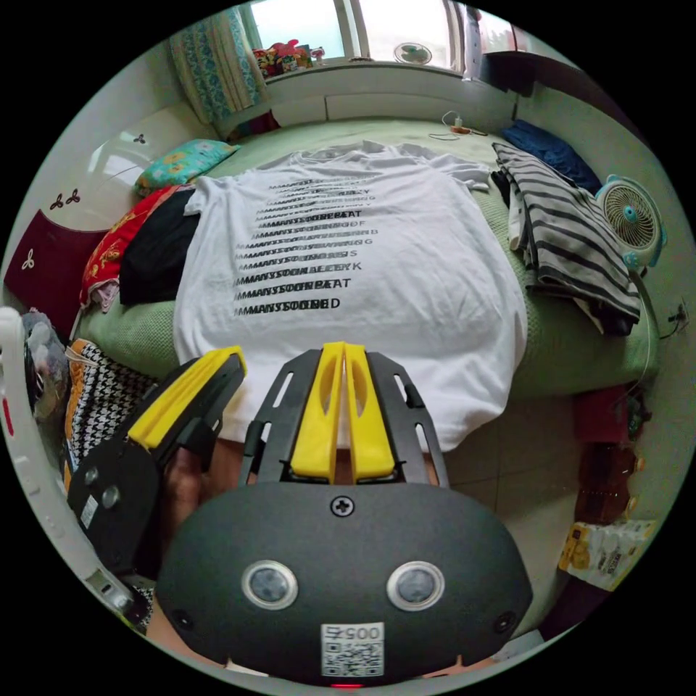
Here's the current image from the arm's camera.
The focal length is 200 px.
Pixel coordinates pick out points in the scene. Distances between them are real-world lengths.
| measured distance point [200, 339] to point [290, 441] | 27.4cm |
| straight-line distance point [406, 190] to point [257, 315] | 32.9cm |
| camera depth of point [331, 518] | 4.2cm |
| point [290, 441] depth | 6.7cm |
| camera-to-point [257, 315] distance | 24.3cm |
